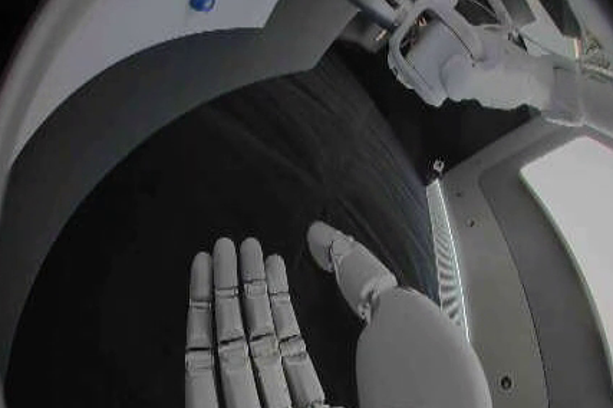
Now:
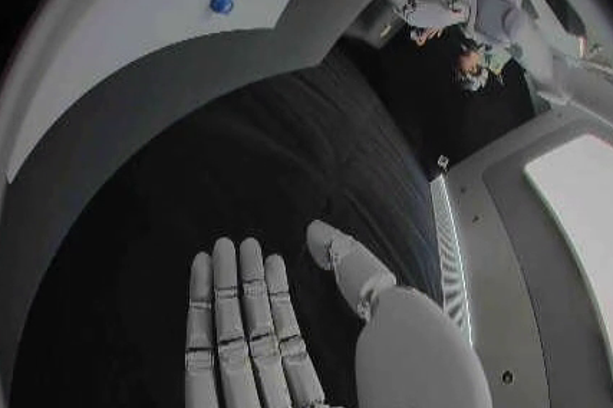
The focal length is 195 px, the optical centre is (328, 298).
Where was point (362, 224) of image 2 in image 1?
[358, 230]
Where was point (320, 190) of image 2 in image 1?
[316, 195]
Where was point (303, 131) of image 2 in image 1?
[298, 135]
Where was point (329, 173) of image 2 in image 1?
[324, 177]
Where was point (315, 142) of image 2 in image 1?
[310, 146]
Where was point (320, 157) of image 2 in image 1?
[316, 161]
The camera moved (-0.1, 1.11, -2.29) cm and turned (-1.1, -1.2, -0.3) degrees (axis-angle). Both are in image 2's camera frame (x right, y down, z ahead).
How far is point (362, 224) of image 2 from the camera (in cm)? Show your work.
In image 1: (358, 230)
Lens distortion: too large to triangulate
Estimated depth ≈ 109.2 cm
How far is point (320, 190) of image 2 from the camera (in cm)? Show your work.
In image 1: (316, 195)
Lens distortion: too large to triangulate
Estimated depth ≈ 88.4 cm
